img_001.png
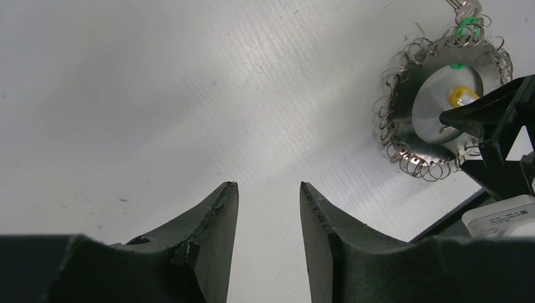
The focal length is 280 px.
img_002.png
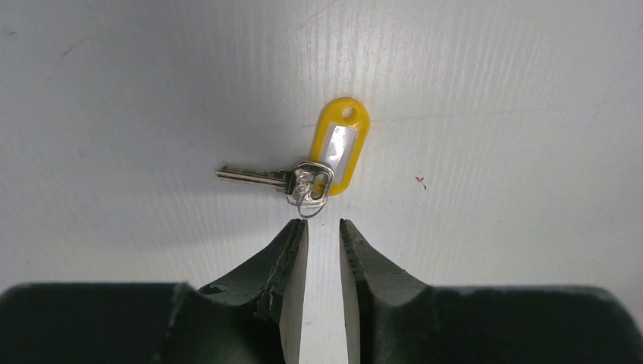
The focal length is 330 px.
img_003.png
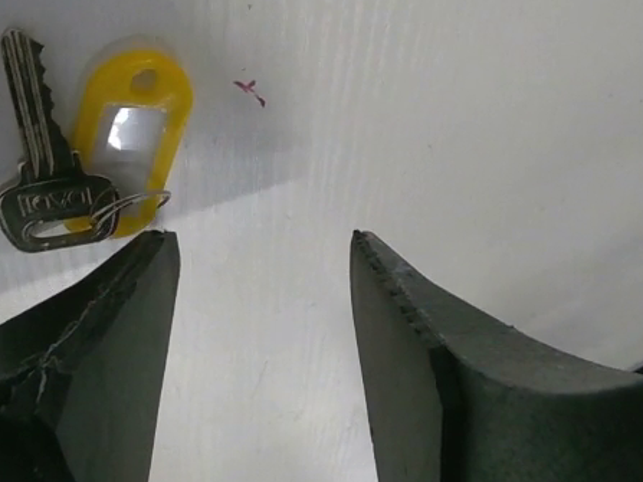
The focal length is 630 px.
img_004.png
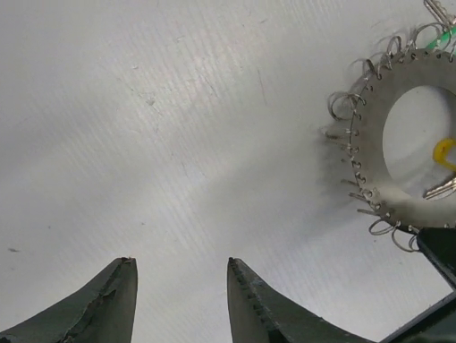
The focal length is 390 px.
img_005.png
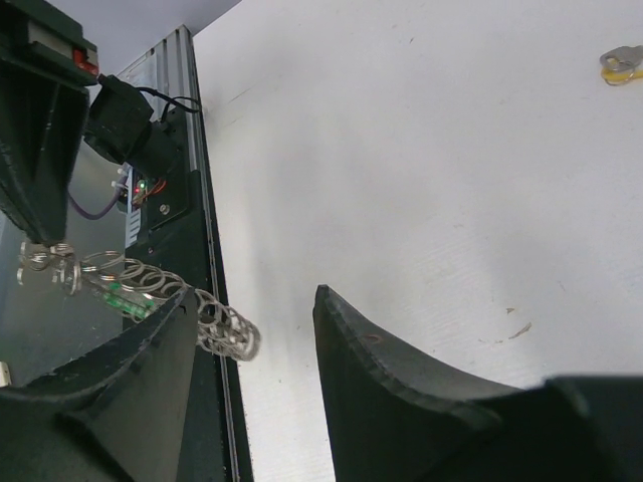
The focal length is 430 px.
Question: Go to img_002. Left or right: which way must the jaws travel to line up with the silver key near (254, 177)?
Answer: To center on the silver key near (254, 177), the arm must translate left.

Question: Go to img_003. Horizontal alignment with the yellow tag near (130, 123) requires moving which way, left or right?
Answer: To bring the tool in line with the yellow tag near (130, 123), nudge it left.

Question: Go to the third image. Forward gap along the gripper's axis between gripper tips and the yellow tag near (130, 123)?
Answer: Along the gripper's pointing direction, the yellow tag near (130, 123) lies ahead of the fingertips by 0.011 meters.

